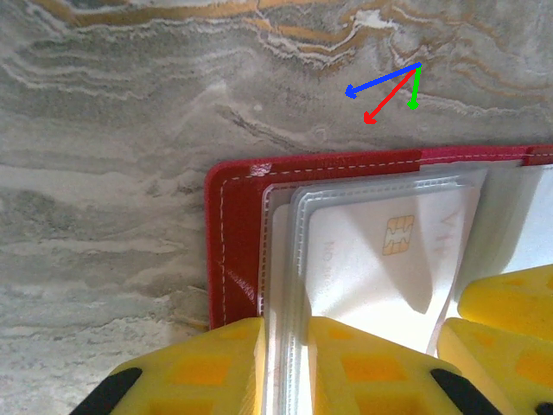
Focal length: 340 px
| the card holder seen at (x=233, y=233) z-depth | 8.0 cm |
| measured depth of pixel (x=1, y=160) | 6.0 cm |
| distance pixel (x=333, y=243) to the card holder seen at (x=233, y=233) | 2.6 cm |
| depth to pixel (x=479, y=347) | 8.9 cm |
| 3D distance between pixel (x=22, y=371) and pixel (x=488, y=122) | 14.0 cm |
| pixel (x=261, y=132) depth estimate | 7.6 cm |
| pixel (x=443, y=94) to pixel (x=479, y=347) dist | 6.8 cm |
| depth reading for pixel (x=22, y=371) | 7.8 cm |
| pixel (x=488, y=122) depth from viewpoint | 10.1 cm |
